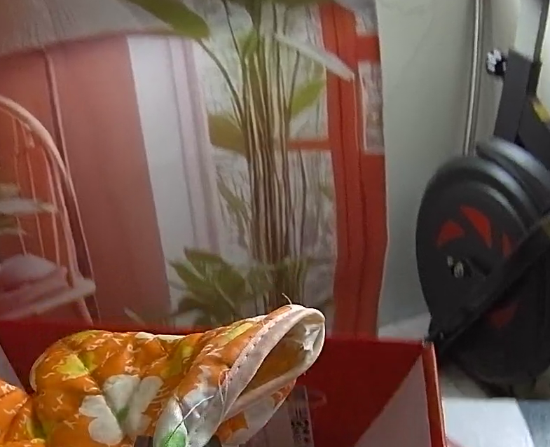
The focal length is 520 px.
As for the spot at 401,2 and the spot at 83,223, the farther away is the spot at 401,2.
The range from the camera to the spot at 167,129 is 71.8 cm.
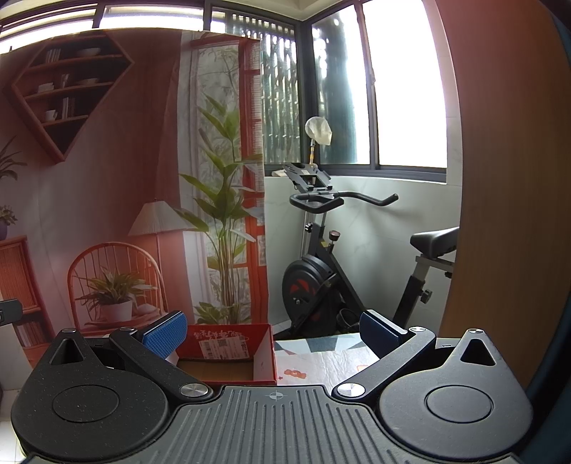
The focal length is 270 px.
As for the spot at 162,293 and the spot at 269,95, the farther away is the spot at 269,95.
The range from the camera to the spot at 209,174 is 103.5 cm.
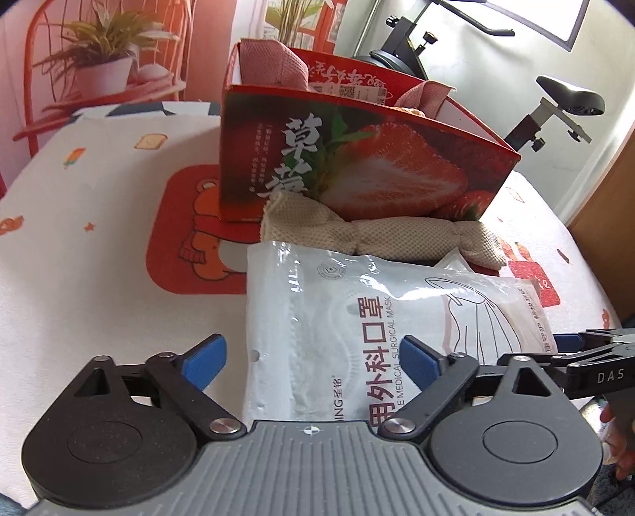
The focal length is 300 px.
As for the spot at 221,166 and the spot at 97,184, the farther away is the spot at 97,184.
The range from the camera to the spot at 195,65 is 58.2 cm.
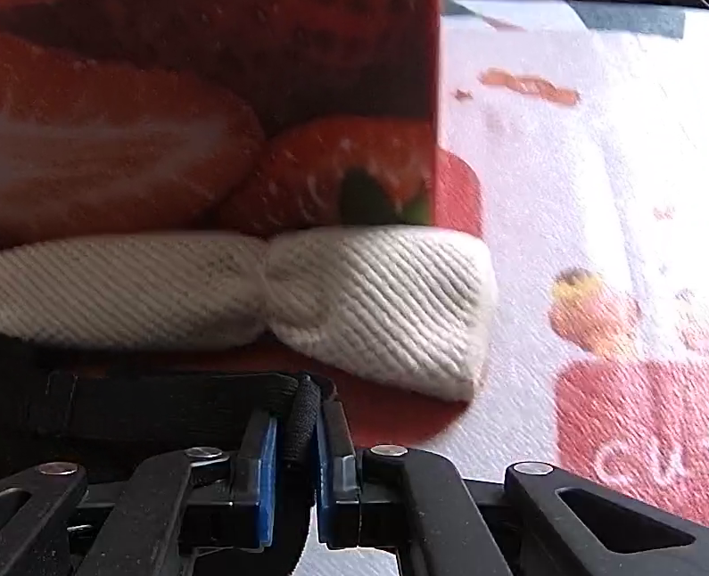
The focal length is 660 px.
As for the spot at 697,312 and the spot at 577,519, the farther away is the spot at 697,312.
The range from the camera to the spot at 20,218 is 26.2 cm.
